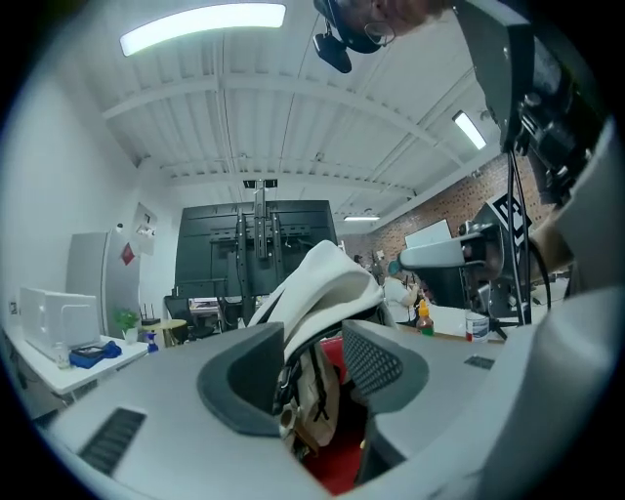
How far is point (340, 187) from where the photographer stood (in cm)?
324.8

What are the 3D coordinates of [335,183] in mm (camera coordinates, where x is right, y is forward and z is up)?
(486, 3075, 1462)

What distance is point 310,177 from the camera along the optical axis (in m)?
2.900

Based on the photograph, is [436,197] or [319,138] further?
[436,197]

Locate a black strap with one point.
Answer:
(318, 383)

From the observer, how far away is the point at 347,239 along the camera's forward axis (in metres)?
5.525

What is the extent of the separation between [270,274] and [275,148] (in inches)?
86.36

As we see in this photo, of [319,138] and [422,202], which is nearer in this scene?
[319,138]

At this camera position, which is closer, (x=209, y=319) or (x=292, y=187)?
(x=209, y=319)

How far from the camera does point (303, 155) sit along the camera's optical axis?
2385 millimetres

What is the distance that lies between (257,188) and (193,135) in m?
1.756

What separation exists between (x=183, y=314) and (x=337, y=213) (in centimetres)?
493.3

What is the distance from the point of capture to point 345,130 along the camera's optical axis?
76.48 inches

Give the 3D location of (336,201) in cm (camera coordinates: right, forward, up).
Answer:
(68.0, 421.7, 141.0)

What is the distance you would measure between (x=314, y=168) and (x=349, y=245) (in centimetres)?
337.9

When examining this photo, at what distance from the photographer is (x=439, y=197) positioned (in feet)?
10.818

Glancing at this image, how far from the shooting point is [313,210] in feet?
4.152

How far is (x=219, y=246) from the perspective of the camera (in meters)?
0.981
